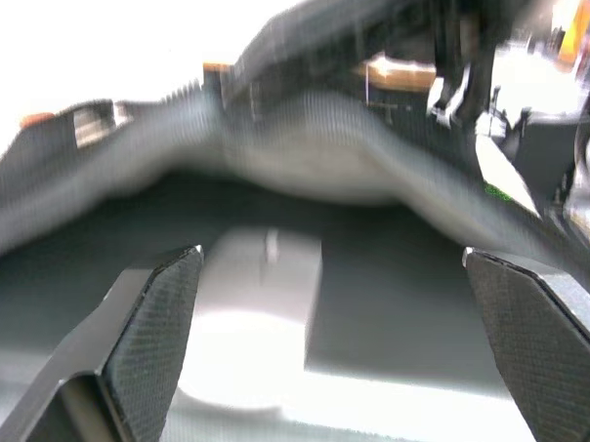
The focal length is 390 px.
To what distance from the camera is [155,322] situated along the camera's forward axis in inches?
2.95

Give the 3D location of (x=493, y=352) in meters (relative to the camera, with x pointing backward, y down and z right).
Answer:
(-0.091, 0.031, 0.047)

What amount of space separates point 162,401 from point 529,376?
73 millimetres

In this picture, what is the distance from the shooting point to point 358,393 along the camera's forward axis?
0.543 ft

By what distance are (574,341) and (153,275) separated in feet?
0.252

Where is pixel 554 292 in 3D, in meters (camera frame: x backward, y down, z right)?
(-0.072, 0.013, 0.049)

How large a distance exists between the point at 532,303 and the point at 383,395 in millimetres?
108

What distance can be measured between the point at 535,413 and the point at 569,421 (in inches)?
0.41

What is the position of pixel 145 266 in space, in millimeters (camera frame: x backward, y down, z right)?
(-81, 10, -32)

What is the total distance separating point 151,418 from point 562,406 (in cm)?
7.4

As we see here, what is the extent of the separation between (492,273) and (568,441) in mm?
37

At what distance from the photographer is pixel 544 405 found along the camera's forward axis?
0.071 meters

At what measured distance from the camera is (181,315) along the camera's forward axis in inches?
3.52

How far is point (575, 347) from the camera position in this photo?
0.064m

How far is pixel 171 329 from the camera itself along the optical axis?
0.270 feet

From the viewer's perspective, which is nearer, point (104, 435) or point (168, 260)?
point (104, 435)

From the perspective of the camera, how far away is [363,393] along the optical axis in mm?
166

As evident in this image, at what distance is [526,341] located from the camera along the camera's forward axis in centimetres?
7.7

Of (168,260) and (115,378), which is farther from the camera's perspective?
(168,260)

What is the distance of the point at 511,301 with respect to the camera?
0.083 meters
